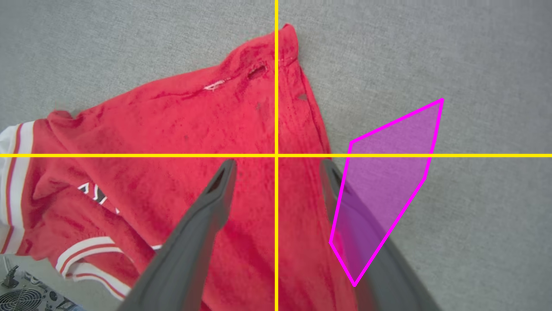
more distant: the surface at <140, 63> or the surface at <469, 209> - The surface at <140, 63>
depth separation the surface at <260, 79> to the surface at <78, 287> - 0.043m
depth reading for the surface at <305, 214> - 0.180m
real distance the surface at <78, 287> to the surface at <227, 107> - 0.271m
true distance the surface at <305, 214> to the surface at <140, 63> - 0.211m
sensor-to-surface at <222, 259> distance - 0.181m
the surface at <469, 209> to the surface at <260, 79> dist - 0.211m
